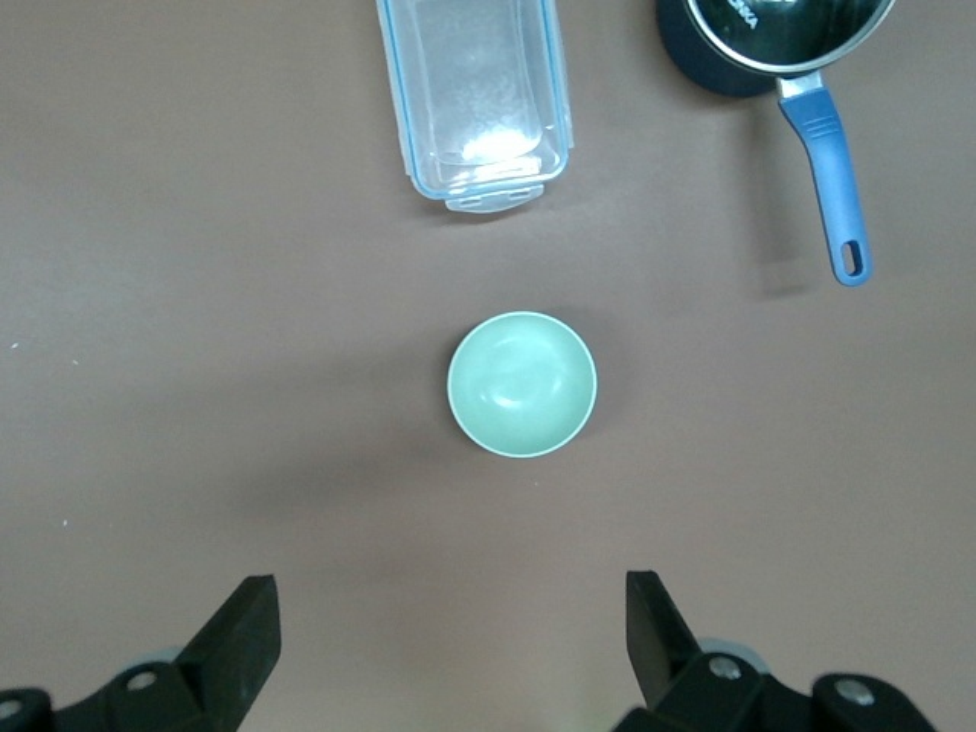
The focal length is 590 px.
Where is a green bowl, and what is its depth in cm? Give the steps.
Position in the image: (523, 372)
Opposite edges: (457, 417), (587, 351)
Apparent span = sqrt((587 - 457)^2 + (417 - 351)^2) = 146 px
Real span ≈ 13.6 cm
Distance from the camera = focal length * real span / apparent span = 590 * 13.6 / 146 = 55.0 cm
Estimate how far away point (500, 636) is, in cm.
62.7
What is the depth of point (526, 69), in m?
0.473
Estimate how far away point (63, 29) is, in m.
0.521
